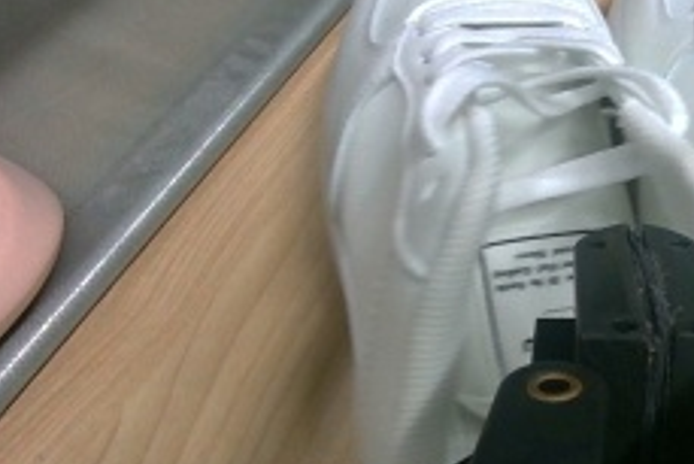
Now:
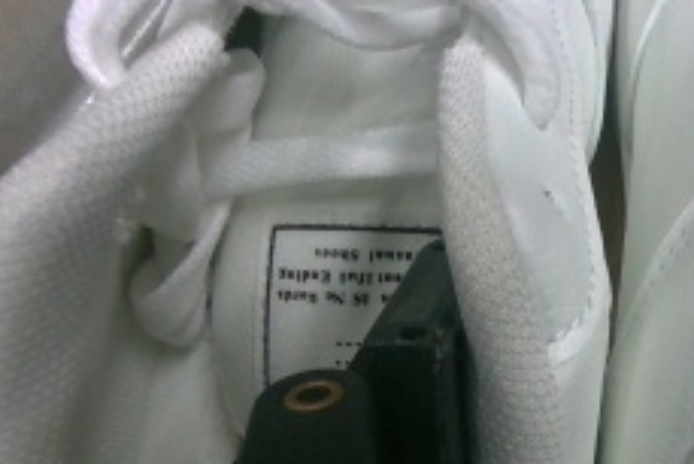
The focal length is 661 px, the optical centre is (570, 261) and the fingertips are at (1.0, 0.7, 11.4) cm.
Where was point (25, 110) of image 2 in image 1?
[110, 198]
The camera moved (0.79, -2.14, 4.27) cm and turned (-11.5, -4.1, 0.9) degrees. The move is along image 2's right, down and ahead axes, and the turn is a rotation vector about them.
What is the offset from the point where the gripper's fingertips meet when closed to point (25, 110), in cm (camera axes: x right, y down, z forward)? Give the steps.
Same point in image 1: (110, 198)
Lens distortion: small
Corrected for the turn = (110, 198) rotated by (11.5, 4.1, -0.9) degrees = (159, 73)
Parallax in x = 159 − 25 = 134 px
Pixels from centre = 159 − 570 = -411 px
Depth = (focal length × move right − pixels from centre × move ahead) / parallax = (661 × 0.79 − (-411) × 4.27) / 134 = (522.19 − (-1754.97)) / 134 = 2277.16 / 134 = 17.0 cm
Right of the camera ≈ -14.2 cm
Down from the camera ≈ -3.9 cm
Offset = (right, down, depth) − fingertips = (-14.2, -3.9, 17.0) − (1.0, 0.7, 11.4) = (-15.2, -4.6, 5.6) cm
Between the fingers? no
